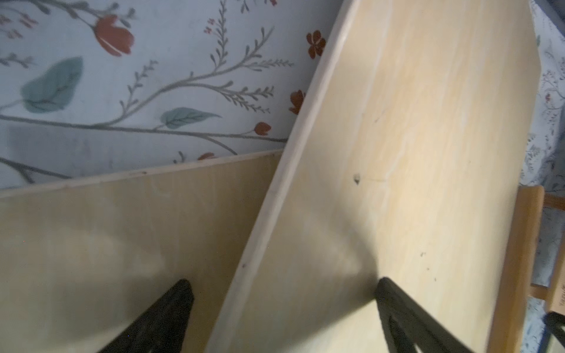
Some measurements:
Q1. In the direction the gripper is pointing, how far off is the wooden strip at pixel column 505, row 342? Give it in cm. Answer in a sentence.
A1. In the pointing direction, the distance still to close between the jaws and the wooden strip at pixel column 505, row 342 is 3.7 centimeters.

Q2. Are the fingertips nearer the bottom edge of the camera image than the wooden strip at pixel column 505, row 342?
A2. No.

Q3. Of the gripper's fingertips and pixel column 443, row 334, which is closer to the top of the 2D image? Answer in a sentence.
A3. The gripper's fingertips are nearer the top of the 2D image than pixel column 443, row 334.

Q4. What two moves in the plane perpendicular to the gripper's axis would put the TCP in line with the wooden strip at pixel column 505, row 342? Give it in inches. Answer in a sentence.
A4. To center the wooden strip at pixel column 505, row 342 on the tool axis, the gripper moves 8.2 inches to the right and 5.0 inches down.

